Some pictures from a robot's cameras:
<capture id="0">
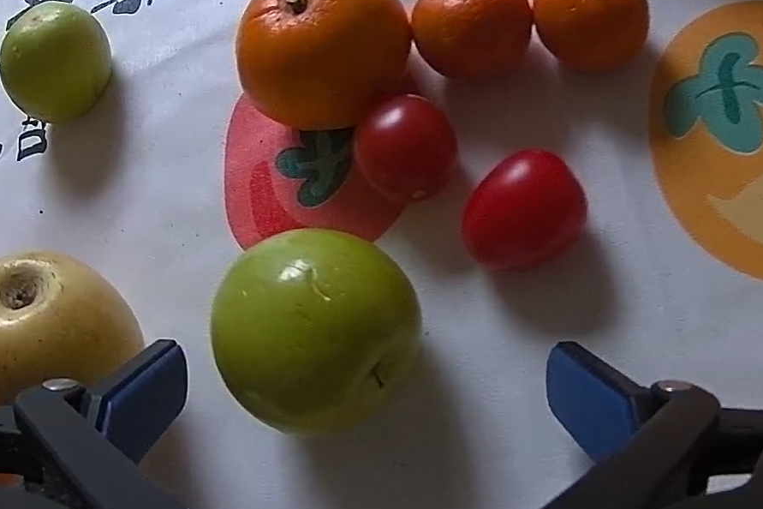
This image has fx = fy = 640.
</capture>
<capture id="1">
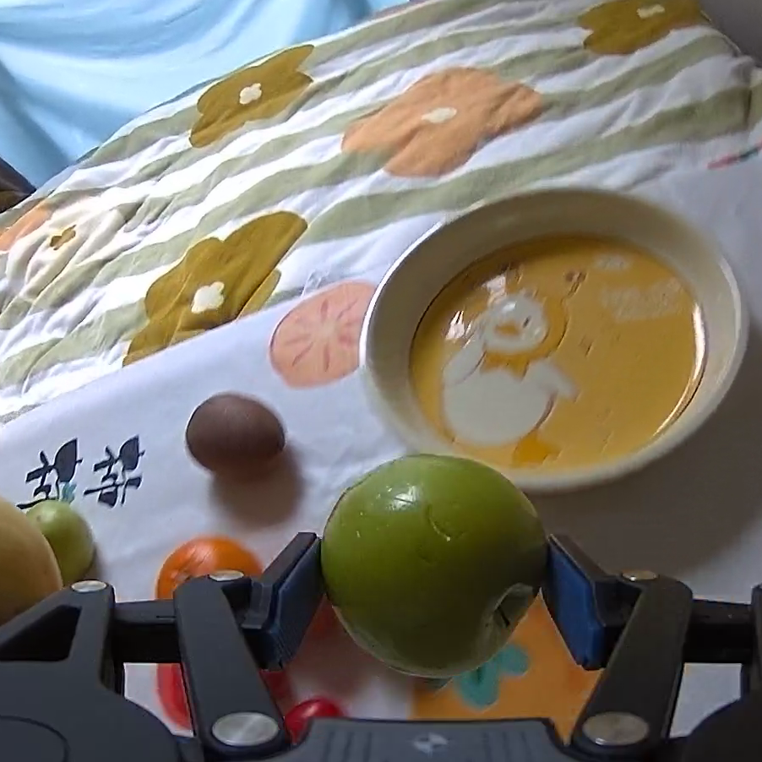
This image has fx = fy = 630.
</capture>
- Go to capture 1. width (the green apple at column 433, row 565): 5 centimetres
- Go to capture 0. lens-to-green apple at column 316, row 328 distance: 14 centimetres
